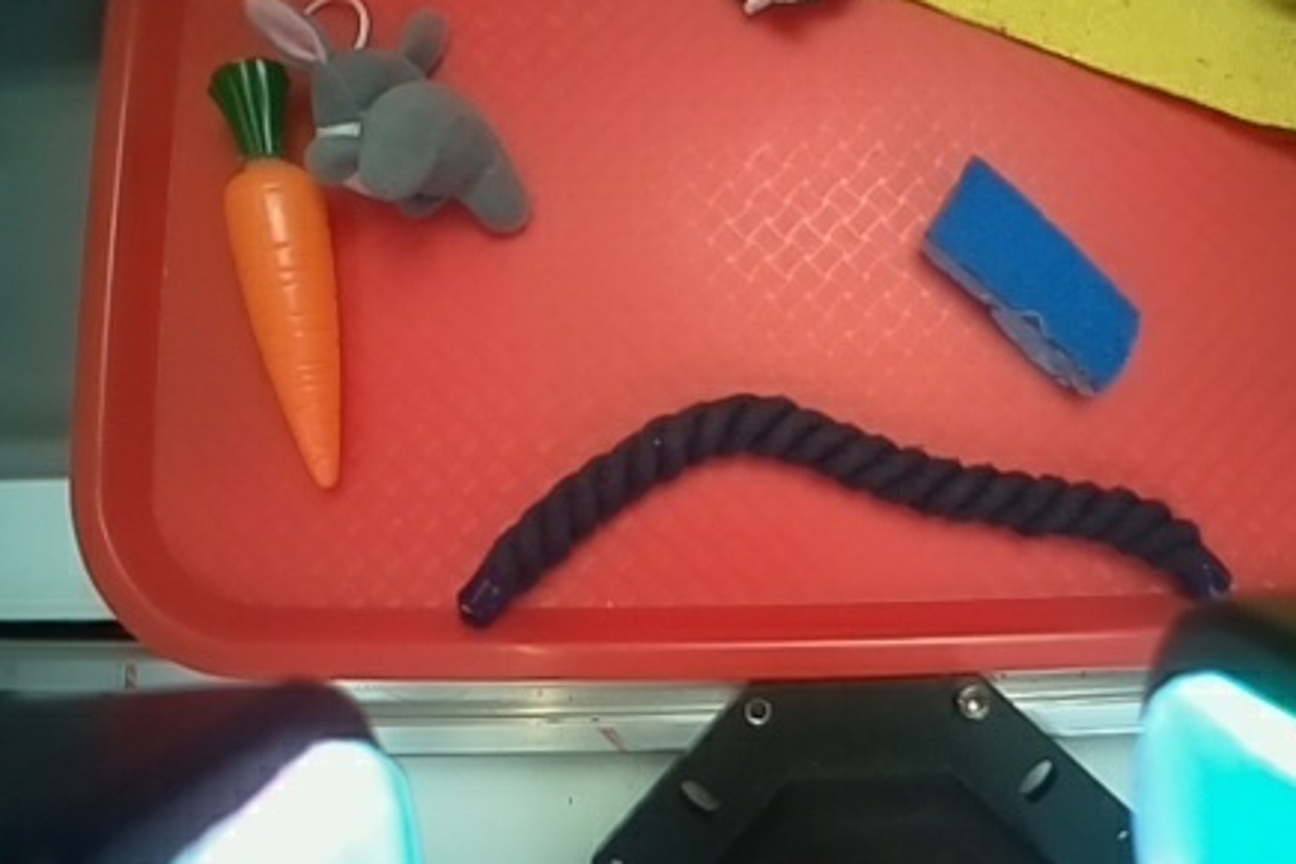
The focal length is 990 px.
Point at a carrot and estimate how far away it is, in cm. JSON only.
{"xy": [290, 305], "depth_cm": 27.1}
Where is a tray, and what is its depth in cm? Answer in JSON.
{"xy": [770, 603], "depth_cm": 28.4}
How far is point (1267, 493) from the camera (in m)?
0.292
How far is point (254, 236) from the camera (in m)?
0.270
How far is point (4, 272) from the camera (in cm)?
29.6
